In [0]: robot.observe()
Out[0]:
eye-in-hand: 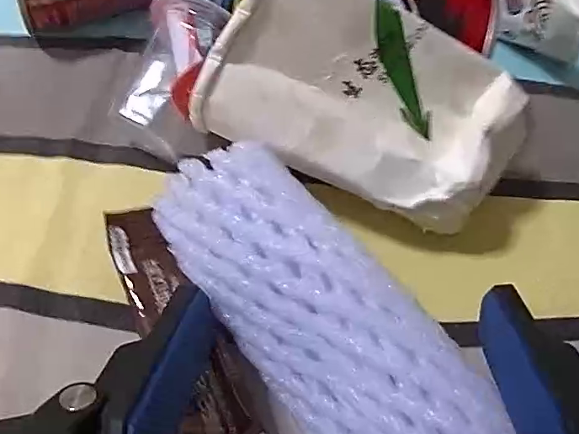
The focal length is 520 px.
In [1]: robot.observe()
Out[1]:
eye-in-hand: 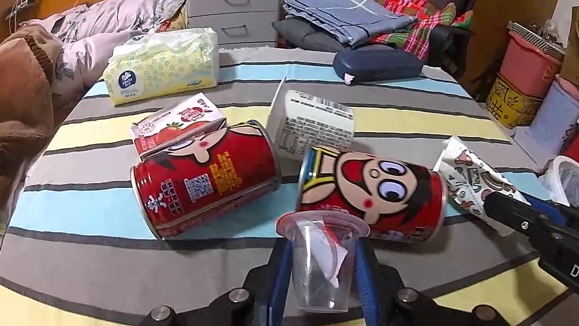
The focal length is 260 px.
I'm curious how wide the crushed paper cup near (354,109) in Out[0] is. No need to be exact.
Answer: 48 millimeters.
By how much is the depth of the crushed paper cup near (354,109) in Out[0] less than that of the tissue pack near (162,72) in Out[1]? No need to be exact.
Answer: 89 millimeters.
